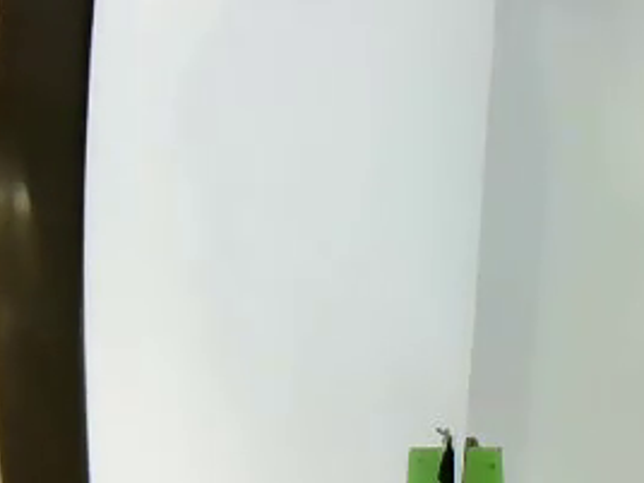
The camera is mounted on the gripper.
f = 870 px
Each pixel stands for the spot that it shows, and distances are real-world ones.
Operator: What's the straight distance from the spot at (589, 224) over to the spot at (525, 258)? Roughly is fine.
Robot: Looks like 0.02 m.
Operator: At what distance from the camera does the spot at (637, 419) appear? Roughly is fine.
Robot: That's 0.18 m.
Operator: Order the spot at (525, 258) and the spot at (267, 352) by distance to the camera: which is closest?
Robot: The spot at (525, 258), I think.
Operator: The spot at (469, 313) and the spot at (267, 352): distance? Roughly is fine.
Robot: Around 0.06 m, point to point.
